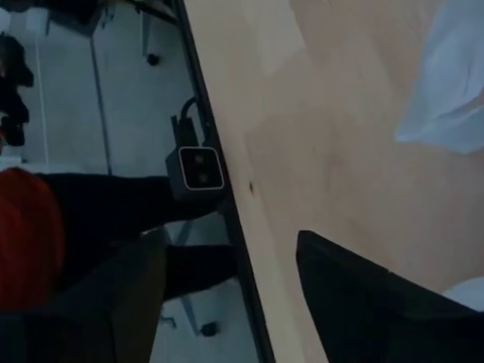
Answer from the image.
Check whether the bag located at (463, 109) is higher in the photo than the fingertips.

Yes

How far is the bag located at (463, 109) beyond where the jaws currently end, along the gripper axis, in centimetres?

~8.2 centimetres

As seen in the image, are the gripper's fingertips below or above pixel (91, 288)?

Above

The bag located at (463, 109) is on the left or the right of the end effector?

Right

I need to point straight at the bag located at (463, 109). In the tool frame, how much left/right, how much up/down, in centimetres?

13.2 centimetres to the right and 3.2 centimetres up

